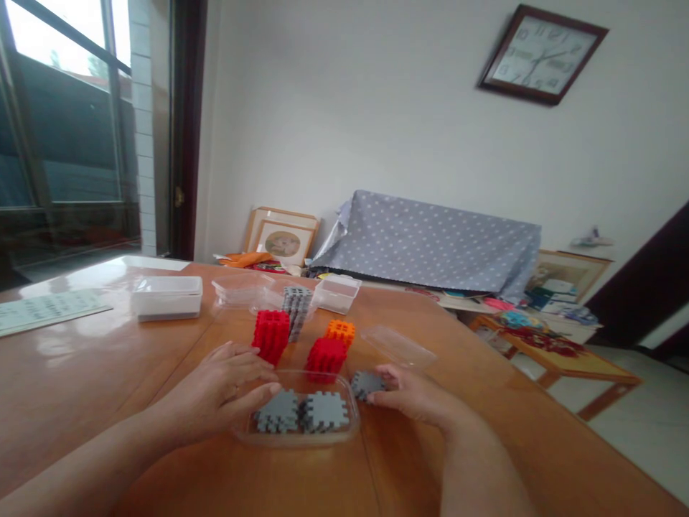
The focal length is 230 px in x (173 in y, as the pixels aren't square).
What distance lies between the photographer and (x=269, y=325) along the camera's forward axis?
0.348m

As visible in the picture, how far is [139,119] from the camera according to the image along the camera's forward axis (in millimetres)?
1081

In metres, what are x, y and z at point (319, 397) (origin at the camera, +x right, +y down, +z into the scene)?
(-0.039, 0.271, 0.323)

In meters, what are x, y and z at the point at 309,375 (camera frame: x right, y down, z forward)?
(-0.063, 0.272, 0.386)

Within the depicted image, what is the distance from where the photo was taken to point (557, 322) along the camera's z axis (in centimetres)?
188.6

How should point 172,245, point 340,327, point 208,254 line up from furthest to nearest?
point 208,254, point 172,245, point 340,327

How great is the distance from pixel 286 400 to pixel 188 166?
1520 millimetres

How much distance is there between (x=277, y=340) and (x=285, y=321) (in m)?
0.042

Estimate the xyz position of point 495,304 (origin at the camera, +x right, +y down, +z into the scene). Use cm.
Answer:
(111.0, 46.0, 184.4)

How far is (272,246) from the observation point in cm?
165.5

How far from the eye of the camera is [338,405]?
12.53 inches

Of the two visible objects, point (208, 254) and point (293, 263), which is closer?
point (293, 263)

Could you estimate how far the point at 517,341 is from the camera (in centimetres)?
140.2

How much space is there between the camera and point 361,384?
38.8 centimetres

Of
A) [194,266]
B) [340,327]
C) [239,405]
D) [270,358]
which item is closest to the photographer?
[239,405]

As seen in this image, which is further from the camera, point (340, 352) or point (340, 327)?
point (340, 327)

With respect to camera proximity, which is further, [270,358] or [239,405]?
[270,358]

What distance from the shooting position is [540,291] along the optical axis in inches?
87.54

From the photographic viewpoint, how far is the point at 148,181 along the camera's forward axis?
1.239 metres

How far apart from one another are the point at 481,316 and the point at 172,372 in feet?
5.999

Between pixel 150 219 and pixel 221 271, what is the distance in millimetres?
1016

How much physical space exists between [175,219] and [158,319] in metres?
1.158

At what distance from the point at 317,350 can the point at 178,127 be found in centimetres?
155.7
